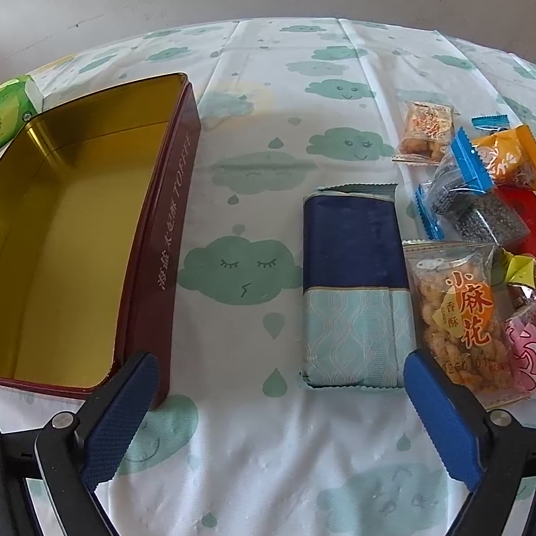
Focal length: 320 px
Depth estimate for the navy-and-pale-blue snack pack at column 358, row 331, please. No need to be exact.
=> Around 0.14 m.
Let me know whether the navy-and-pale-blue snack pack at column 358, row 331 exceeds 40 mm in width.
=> Yes.
